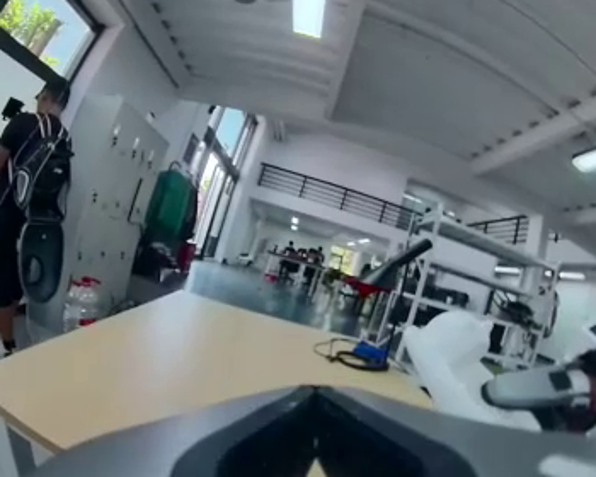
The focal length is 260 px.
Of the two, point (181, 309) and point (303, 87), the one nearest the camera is point (181, 309).
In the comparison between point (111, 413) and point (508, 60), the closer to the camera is point (111, 413).
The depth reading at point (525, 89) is 1.48 meters.
